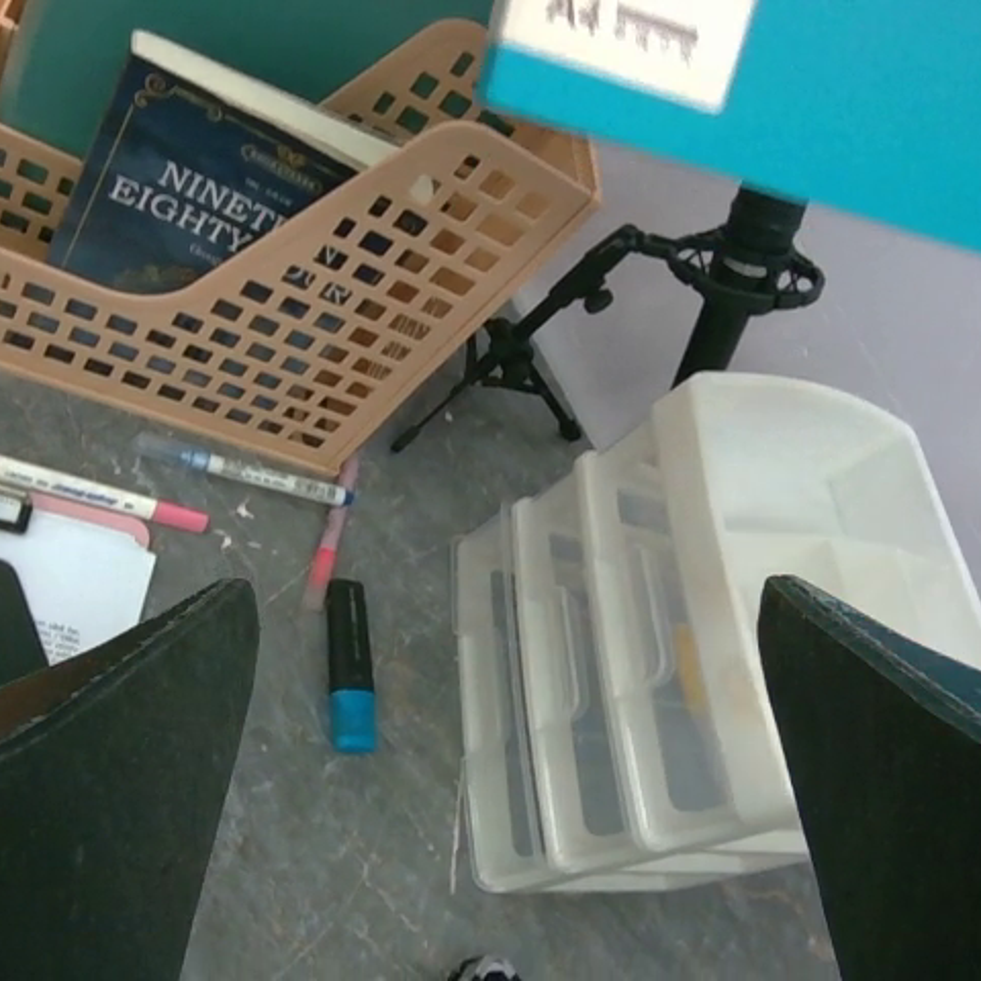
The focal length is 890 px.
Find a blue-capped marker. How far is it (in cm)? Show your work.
Position in the image: (350, 665)
Opposite edges: (346, 578), (353, 752)
Apparent size = sqrt((353 - 346)**2 + (752 - 578)**2) = 174 px
True size ~ 10.5 cm
Depth = focal length * true size / apparent size = 890 * 10.5 / 174 = 53.7 cm
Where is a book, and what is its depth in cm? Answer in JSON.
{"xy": [187, 187], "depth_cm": 40.6}
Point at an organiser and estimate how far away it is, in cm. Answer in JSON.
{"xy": [246, 305], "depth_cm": 45.5}
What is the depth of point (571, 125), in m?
0.218
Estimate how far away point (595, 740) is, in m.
0.478
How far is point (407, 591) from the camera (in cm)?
58.7
